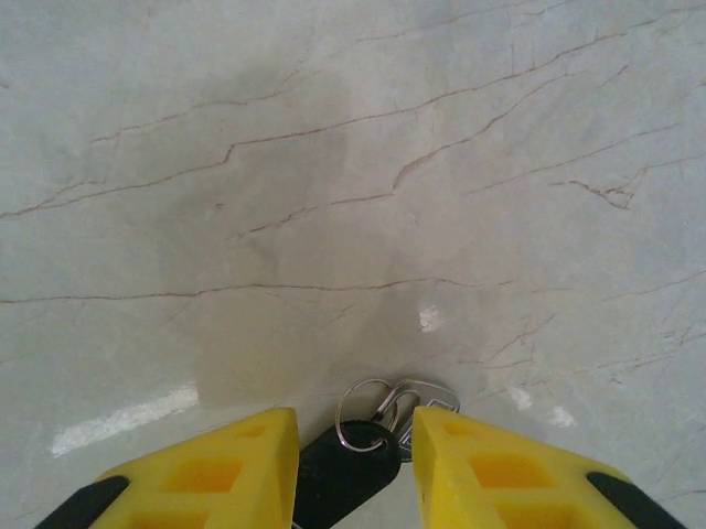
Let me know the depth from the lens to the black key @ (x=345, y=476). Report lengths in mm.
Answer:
Approximately 102 mm
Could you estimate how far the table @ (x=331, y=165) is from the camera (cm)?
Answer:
Approximately 8.9 cm
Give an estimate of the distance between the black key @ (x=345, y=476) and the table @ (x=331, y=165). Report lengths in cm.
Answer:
Approximately 7.2 cm
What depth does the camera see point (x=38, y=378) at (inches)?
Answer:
Approximately 3.6 in
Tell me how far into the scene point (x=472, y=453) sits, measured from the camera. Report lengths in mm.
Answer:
Approximately 70 mm
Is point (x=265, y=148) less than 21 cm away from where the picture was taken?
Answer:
Yes
